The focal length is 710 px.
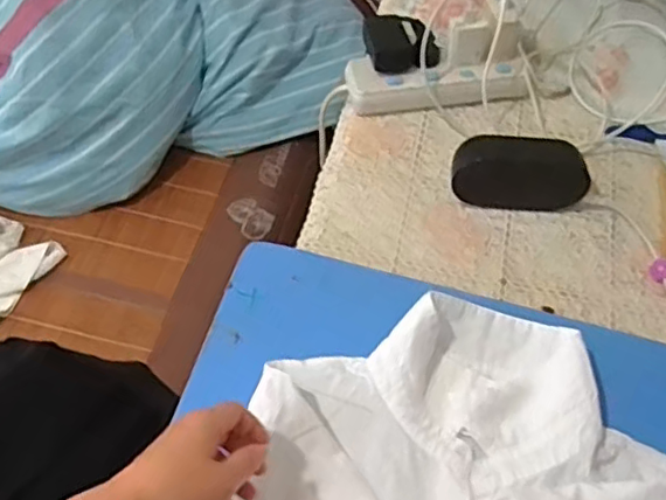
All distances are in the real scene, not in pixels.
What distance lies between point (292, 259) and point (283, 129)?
556 millimetres

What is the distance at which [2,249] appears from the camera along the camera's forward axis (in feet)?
3.582

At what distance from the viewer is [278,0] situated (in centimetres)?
120.0

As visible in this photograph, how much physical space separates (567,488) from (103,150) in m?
0.822

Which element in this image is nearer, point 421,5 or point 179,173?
point 421,5

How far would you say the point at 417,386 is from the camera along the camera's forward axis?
0.608 metres

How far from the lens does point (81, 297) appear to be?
107.7 centimetres

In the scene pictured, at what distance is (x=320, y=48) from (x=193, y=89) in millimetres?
232

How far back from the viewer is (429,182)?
0.771 metres

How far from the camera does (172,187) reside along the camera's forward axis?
3.859 feet

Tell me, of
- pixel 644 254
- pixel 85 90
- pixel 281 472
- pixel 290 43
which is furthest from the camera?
pixel 290 43

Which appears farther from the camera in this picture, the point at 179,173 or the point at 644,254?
the point at 179,173

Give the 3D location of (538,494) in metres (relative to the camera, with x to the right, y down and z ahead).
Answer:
(0.161, 0.193, 0.556)

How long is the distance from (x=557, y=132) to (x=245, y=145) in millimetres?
566

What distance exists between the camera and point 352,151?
0.791 m

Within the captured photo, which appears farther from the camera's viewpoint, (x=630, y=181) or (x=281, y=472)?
(x=630, y=181)

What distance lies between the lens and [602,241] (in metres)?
0.736

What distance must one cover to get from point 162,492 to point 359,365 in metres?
0.247

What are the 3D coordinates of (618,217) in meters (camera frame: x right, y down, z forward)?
(0.304, -0.034, 0.751)

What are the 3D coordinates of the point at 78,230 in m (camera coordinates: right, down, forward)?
(-0.406, -0.031, 1.128)

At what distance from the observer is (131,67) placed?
106.0cm

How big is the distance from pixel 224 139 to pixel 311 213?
1.617ft

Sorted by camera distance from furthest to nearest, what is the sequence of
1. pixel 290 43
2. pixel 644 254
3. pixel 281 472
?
1. pixel 290 43
2. pixel 644 254
3. pixel 281 472
